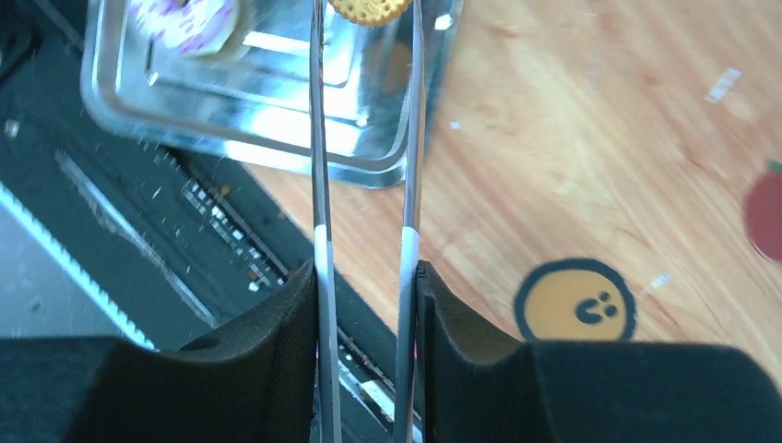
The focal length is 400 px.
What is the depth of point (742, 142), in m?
0.278
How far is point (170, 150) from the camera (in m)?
0.308
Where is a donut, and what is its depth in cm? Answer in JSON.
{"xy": [191, 27], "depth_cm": 25.9}
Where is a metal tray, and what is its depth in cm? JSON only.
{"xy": [219, 105], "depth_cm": 29.5}
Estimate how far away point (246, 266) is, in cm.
31.0
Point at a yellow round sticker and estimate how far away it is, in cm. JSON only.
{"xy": [574, 299], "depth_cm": 29.6}
